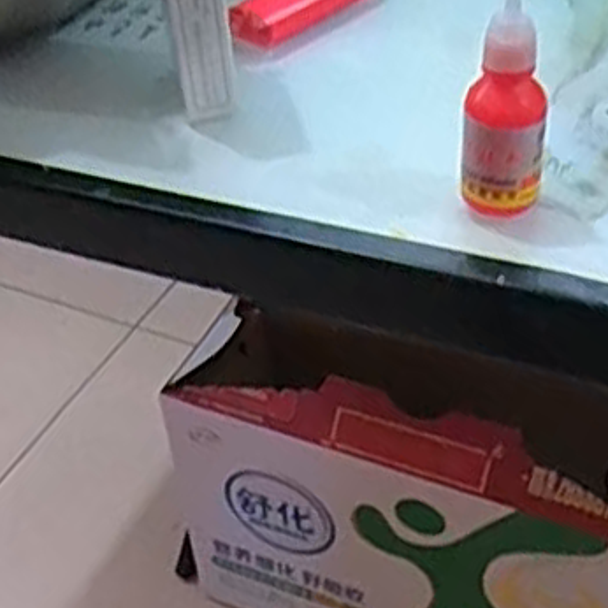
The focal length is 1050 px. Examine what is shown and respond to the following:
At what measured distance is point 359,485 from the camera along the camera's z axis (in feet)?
2.102

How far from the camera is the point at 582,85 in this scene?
1.380 ft

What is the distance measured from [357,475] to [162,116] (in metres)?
0.289

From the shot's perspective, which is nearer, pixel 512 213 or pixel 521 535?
pixel 512 213

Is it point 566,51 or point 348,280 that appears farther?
point 566,51

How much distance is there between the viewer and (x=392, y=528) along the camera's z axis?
2.109 ft

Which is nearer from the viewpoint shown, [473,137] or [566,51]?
[473,137]

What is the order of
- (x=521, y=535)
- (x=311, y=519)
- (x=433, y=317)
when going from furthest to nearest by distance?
(x=311, y=519), (x=521, y=535), (x=433, y=317)

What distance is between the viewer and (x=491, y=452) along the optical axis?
0.586 m

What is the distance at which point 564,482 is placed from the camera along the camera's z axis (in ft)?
1.880

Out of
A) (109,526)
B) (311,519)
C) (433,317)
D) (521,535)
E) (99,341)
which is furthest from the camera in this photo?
(99,341)

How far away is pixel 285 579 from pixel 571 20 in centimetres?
44.3

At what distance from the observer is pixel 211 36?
39.8 cm

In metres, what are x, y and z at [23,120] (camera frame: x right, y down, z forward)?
(-0.118, -0.077, 0.440)

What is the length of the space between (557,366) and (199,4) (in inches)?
7.42

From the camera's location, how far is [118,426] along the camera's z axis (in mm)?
951

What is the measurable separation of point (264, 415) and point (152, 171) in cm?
27.4

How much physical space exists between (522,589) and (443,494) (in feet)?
0.258

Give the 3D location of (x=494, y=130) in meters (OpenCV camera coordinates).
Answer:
(0.061, -0.055, 0.337)

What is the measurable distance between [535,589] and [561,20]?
1.104 feet

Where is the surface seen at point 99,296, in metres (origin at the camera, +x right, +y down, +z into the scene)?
(-0.209, -0.008, 1.070)

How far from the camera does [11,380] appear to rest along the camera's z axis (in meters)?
1.011

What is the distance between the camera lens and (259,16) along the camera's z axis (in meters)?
0.461
